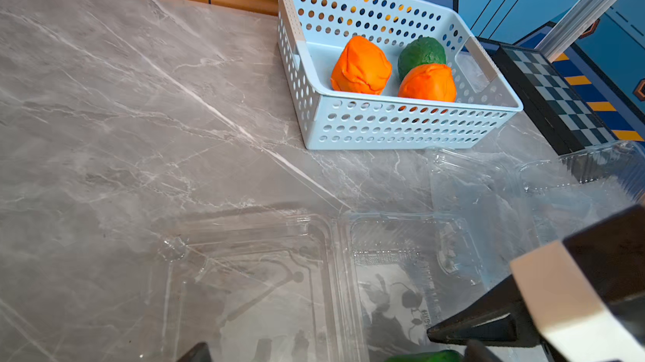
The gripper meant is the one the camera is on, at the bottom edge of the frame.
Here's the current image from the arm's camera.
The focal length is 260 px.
[INFO] the orange at pixel 361,73 depth estimate: 0.313 metres.
[INFO] Image-frame vertical shift to point the gripper at the green fruit at pixel 423,52: Up.
[INFO] lateral correction for the green fruit at pixel 423,52: Right.
[INFO] the orange at pixel 361,73 left/right of gripper: Right.
